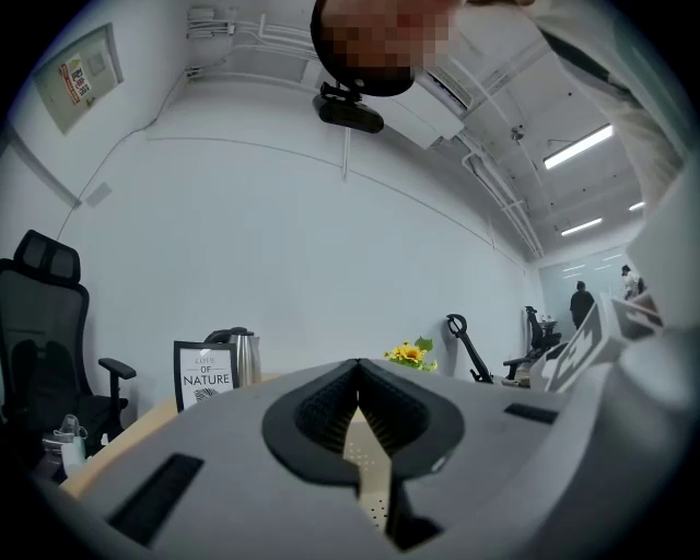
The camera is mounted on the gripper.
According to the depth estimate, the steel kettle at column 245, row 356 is 1.5 feet from the camera.
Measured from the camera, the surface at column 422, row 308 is 3.9 feet away.
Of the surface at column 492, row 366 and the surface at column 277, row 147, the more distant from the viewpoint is the surface at column 492, row 366.
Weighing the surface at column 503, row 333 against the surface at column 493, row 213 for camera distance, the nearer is the surface at column 503, row 333.
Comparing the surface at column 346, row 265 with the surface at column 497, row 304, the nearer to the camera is the surface at column 346, row 265.
